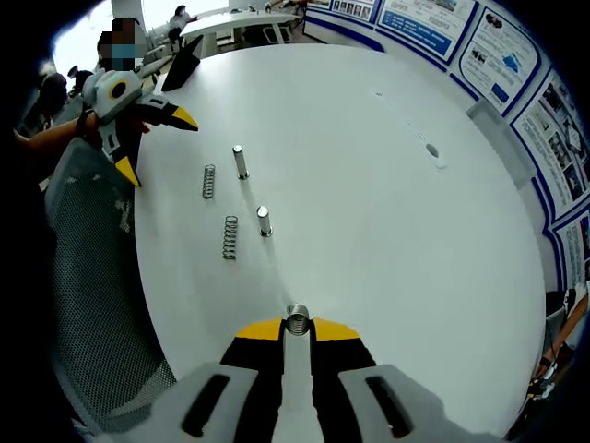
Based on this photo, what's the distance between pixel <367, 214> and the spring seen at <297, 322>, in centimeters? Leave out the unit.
19.3
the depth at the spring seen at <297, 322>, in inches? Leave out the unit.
4.5
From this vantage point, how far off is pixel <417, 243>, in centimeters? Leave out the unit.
25.3
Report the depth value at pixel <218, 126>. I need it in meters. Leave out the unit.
0.301
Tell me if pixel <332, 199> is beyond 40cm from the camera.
no
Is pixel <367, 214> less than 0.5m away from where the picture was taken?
yes
